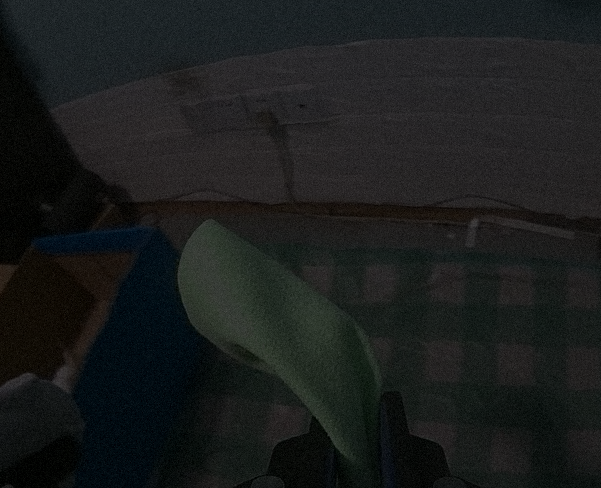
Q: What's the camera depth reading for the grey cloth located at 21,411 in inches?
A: 5.7
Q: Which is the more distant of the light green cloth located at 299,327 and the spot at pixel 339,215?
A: spot at pixel 339,215
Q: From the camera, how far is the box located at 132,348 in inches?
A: 11.5
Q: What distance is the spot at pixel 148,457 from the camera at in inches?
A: 11.5
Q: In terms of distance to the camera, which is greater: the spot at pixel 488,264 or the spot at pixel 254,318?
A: spot at pixel 488,264
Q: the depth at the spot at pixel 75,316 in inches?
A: 18.6
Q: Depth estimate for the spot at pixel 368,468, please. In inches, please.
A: 3.6
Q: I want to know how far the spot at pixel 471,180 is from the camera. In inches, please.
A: 31.9
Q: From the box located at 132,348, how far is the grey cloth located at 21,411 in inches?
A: 5.8
